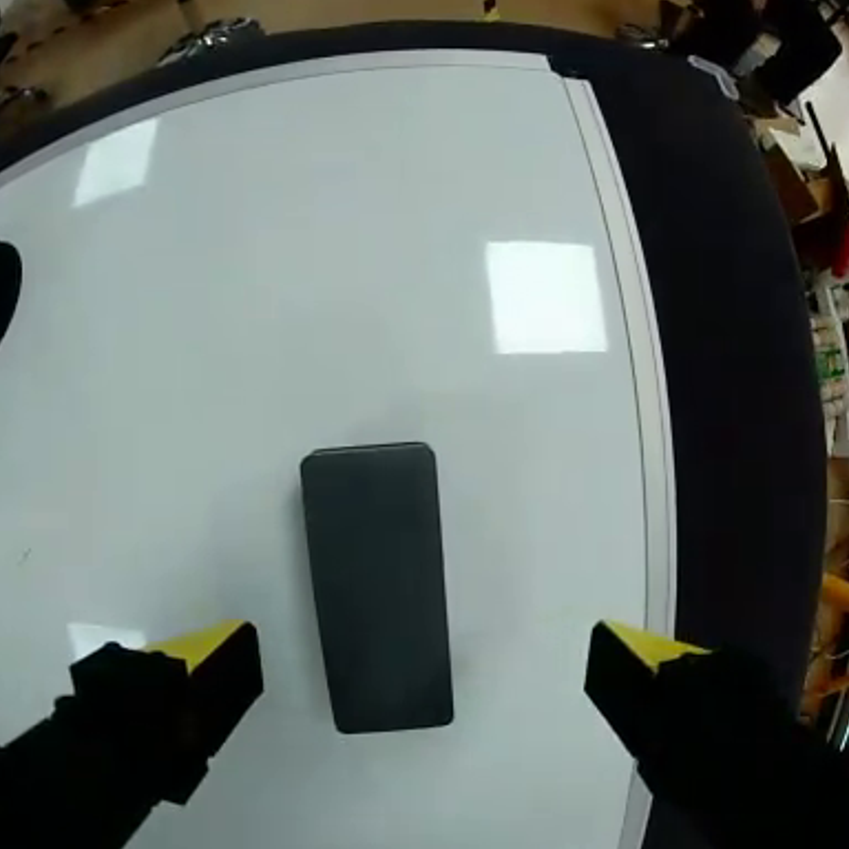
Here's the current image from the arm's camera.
the eraser seen at <379, 584> aperture needed: 0.046 m
